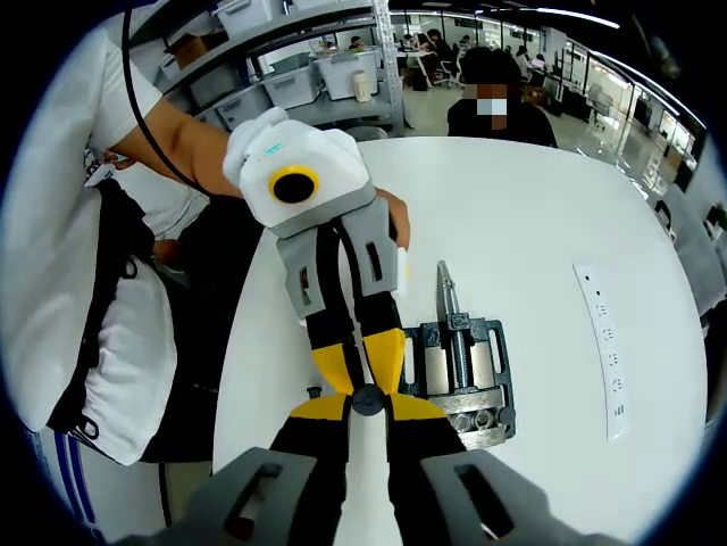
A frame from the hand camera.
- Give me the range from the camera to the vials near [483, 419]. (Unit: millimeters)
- 183 mm
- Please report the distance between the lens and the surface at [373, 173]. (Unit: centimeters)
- 49 cm
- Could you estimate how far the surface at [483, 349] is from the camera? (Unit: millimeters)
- 242 mm
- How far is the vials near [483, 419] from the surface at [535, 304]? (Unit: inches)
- 7 in
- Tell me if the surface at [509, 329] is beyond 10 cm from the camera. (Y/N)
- Y
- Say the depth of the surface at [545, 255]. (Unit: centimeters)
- 32 cm
